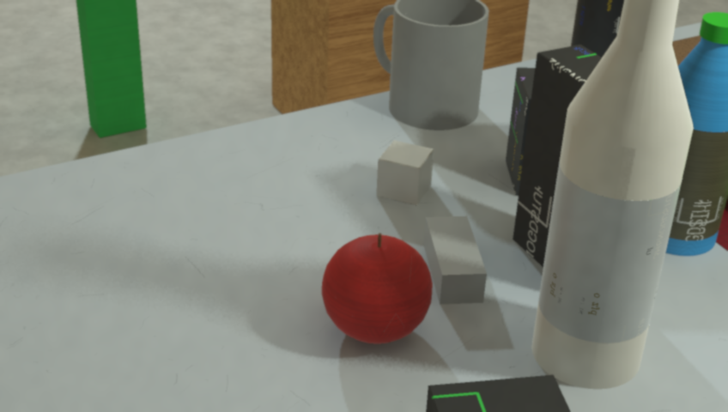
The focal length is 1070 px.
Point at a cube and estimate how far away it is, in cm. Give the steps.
Location: (404, 172)
Opposite edges: (398, 200), (410, 144)
Size in pixels = √((410 - 398)² + (200 - 144)²) = 57 px
Physical size ≈ 5.0 cm
Distance from the camera = focal length × physical size / size in pixels = 1070 × 5.0 / 57 = 93.9 cm
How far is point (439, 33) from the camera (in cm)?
98.2
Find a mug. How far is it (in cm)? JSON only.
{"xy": [434, 61], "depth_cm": 99.7}
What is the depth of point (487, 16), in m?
1.00
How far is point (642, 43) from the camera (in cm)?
61.7
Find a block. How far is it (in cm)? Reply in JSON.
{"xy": [454, 260], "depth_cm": 80.2}
